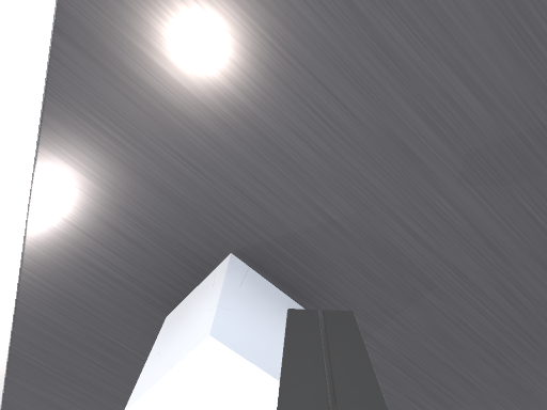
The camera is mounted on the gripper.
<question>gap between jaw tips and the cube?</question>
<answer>3.5cm.</answer>
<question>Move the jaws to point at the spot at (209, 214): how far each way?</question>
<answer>Left: 4.1cm and up: 0.3cm.</answer>
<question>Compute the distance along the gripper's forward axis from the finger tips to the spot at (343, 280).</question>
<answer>5.8cm.</answer>
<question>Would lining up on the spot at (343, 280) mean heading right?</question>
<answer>Yes.</answer>
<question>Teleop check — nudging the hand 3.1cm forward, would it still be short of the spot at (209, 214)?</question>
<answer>Yes.</answer>
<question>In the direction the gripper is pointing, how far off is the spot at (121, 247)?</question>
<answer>5.7cm.</answer>
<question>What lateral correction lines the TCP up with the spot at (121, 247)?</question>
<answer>Left: 8.2cm.</answer>
